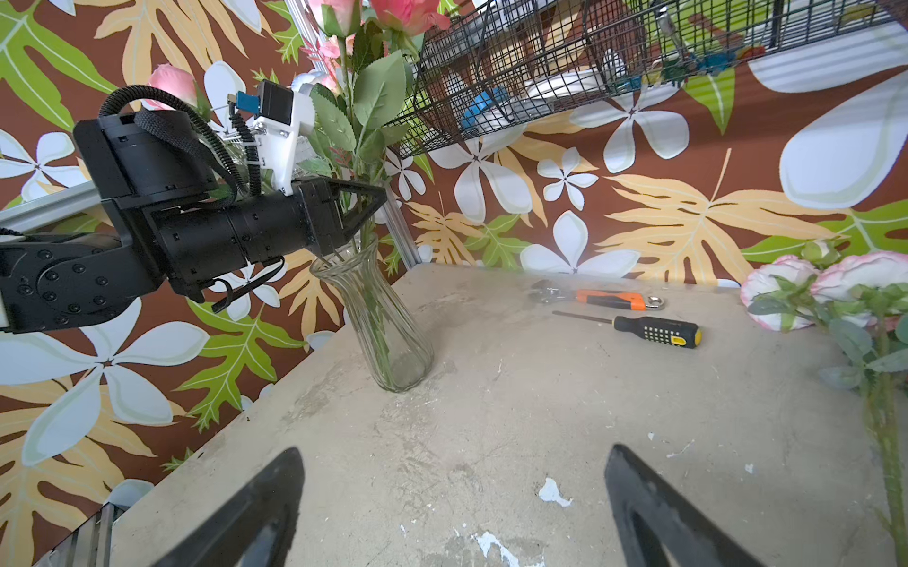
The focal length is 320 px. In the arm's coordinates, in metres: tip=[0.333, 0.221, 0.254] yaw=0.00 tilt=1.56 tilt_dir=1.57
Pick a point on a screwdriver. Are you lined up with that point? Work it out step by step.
Screwdriver: pixel (667, 331)
Going straight down, the gripper lands: below the picture
Gap right in the picture ~ 0.192 m
Gap up in the picture ~ 0.250 m
Picture right, in the arm's axes = (cos(yaw), sin(yaw)) = (cos(0.00), sin(0.00)) = (1.000, 0.000)
Picture up, in the arm's axes = (-sin(yaw), cos(yaw)) = (0.000, 1.000)
Move = gap right * picture right + gap up * picture up = 0.192 * (1.000, 0.000) + 0.250 * (0.000, 1.000) = (0.192, 0.250) m
Target = tip + move = (0.333, 0.221) + (0.192, 0.250) = (0.525, 0.471) m
Distance to move = sqrt(0.192**2 + 0.250**2) = 0.315 m
Lined up (within 0.02 m)? 0.315 >= 0.02, so no
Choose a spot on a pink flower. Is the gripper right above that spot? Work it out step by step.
Pink flower: pixel (790, 266)
Going straight down, the gripper lands: below the picture
Gap right in the picture ~ 0.315 m
Gap up in the picture ~ 0.247 m
Picture right, in the arm's axes = (cos(yaw), sin(yaw)) = (cos(0.00), sin(0.00)) = (1.000, 0.000)
Picture up, in the arm's axes = (-sin(yaw), cos(yaw)) = (0.000, 1.000)
Move = gap right * picture right + gap up * picture up = 0.315 * (1.000, 0.000) + 0.247 * (0.000, 1.000) = (0.315, 0.247) m
Target = tip + move = (0.333, 0.221) + (0.315, 0.247) = (0.648, 0.468) m
Distance to move = sqrt(0.315**2 + 0.247**2) = 0.400 m
Lined up (within 0.02 m)? 0.400 >= 0.02, so no
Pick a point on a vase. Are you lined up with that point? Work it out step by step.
Vase: pixel (395, 343)
Going straight down, the gripper lands: below the picture
Gap right in the picture ~ -0.146 m
Gap up in the picture ~ 0.313 m
Picture right, in the arm's axes = (cos(yaw), sin(yaw)) = (cos(0.00), sin(0.00)) = (1.000, 0.000)
Picture up, in the arm's axes = (-sin(yaw), cos(yaw)) = (0.000, 1.000)
Move = gap right * picture right + gap up * picture up = -0.146 * (1.000, 0.000) + 0.313 * (0.000, 1.000) = (-0.146, 0.313) m
Target = tip + move = (0.333, 0.221) + (-0.146, 0.313) = (0.187, 0.534) m
Distance to move = sqrt((-0.146)**2 + 0.313**2) = 0.345 m
Lined up (within 0.02 m)? 0.345 >= 0.02, so no
